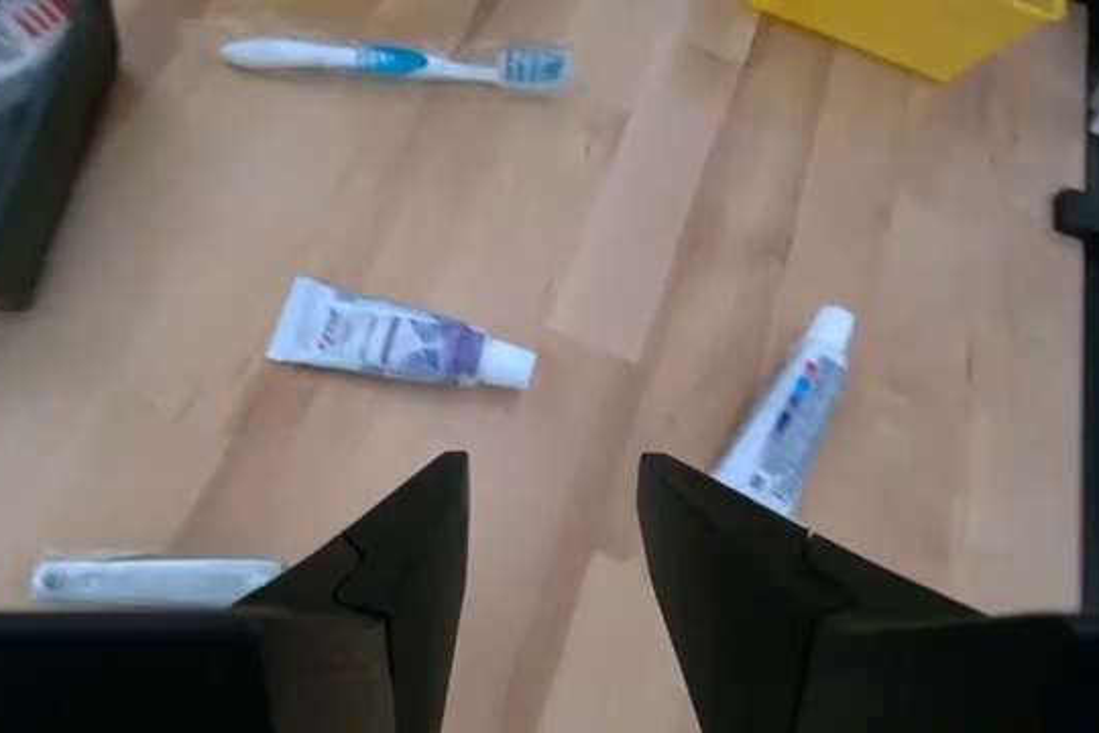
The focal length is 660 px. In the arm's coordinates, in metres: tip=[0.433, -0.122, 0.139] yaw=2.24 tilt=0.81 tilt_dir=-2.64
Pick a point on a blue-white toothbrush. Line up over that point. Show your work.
Blue-white toothbrush: pixel (530, 70)
Going straight down, the gripper lands at: (458, 593)
Offset right in the image ~ 0.022 m
Offset up in the image ~ 0.228 m
Image right, in the arm's axes = (cos(yaw), sin(yaw)) = (cos(2.24), sin(2.24)) = (-0.620, 0.784)
Image up, in the arm's axes = (-sin(yaw), cos(yaw)) = (-0.784, -0.620)
Move = offset right * image right + offset up * image up = 0.022 * (-0.620, 0.784) + 0.228 * (-0.784, -0.620) = (-0.192, -0.124) m
Target = tip + move = (0.433, -0.122) + (-0.192, -0.124) = (0.241, -0.246) m
Length of the move = sqrt((-0.192)**2 + (-0.124)**2) = 0.229 m
Lined up before the move (within 0.02 m)? 0.229 >= 0.02, so no
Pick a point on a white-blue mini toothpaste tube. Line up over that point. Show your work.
White-blue mini toothpaste tube: pixel (344, 332)
Going straight down, the gripper lands at: (458, 593)
Offset right in the image ~ -0.048 m
Offset up in the image ~ 0.090 m
Image right, in the arm's axes = (cos(yaw), sin(yaw)) = (cos(2.24), sin(2.24)) = (-0.620, 0.784)
Image up, in the arm's axes = (-sin(yaw), cos(yaw)) = (-0.784, -0.620)
Move = offset right * image right + offset up * image up = -0.048 * (-0.620, 0.784) + 0.090 * (-0.784, -0.620) = (-0.041, -0.093) m
Target = tip + move = (0.433, -0.122) + (-0.041, -0.093) = (0.392, -0.215) m
Length of the move = sqrt((-0.041)**2 + (-0.093)**2) = 0.102 m
Lined up before the move (within 0.02 m)? 0.102 >= 0.02, so no
